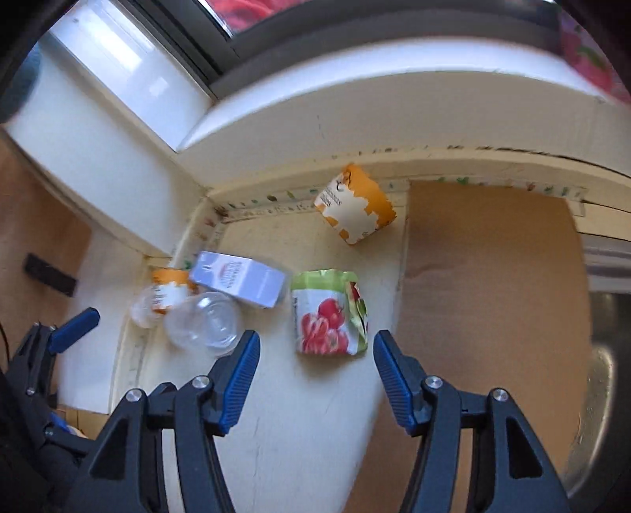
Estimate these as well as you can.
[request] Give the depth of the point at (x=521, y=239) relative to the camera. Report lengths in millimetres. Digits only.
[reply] 133
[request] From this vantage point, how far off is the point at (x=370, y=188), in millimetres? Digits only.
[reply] 158
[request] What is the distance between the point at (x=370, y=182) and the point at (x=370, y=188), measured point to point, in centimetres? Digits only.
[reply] 0.4
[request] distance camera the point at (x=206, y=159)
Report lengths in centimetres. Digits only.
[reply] 23.3
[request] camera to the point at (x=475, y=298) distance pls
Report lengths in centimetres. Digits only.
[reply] 13.6
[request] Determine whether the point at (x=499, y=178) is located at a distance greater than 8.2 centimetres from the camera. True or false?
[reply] True
